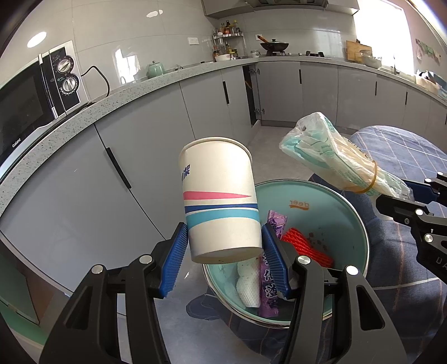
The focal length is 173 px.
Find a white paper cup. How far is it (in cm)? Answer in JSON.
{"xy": [218, 196], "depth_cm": 11.0}
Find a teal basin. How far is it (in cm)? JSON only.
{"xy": [329, 196], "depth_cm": 22.9}
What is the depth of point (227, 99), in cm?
96.9
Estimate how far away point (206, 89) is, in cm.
76.1
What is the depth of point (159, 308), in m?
0.584
